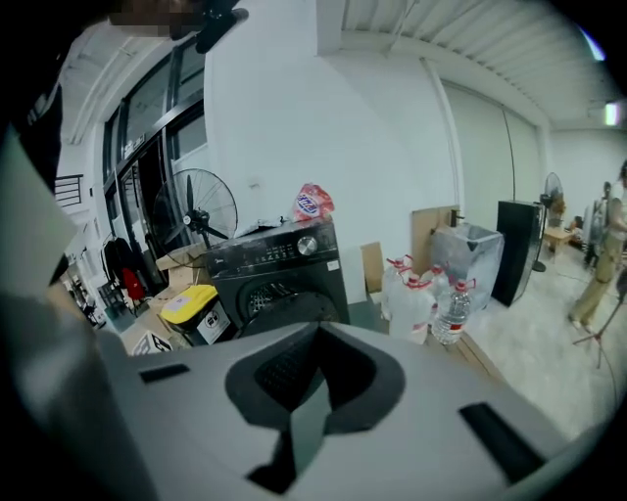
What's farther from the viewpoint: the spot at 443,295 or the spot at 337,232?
Probably the spot at 337,232.
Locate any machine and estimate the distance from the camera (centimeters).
279,259, 53 centimeters
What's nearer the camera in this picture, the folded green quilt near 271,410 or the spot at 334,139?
I can't answer that: there isn't a folded green quilt in the photo.
